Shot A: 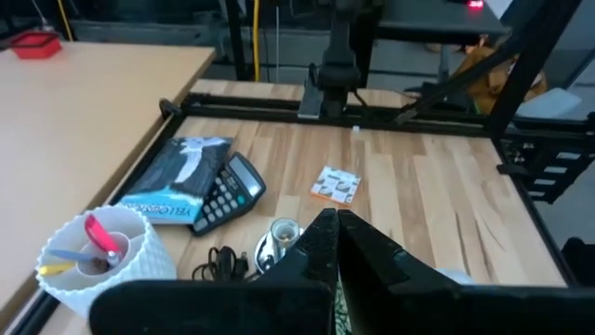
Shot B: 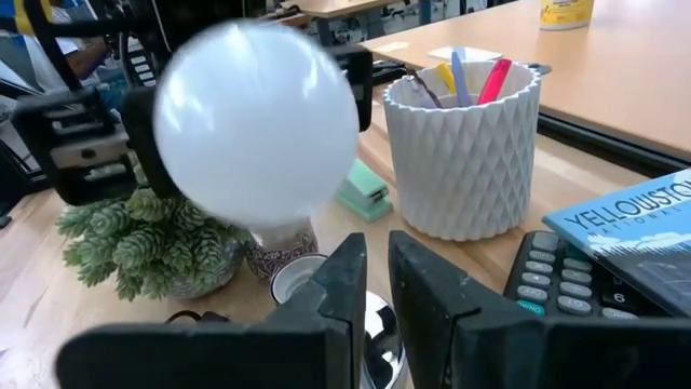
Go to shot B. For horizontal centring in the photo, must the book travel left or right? left
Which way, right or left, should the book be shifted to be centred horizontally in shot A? right
